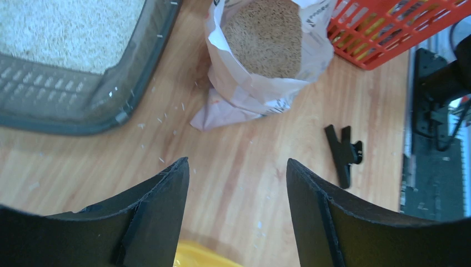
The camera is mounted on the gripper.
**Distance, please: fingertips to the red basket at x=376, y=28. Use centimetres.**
34.6 centimeters

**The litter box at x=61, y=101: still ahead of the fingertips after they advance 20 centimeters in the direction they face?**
Nope

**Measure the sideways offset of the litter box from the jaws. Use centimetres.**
Left by 18.3 centimeters

